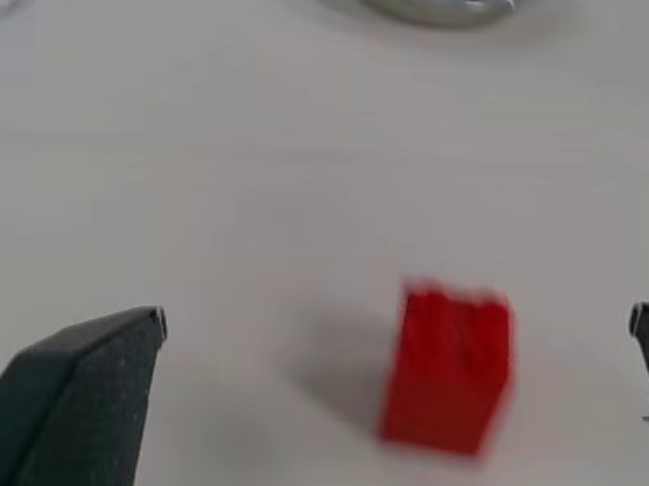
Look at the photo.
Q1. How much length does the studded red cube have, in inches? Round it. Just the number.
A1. 2

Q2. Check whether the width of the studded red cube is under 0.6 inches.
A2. No.

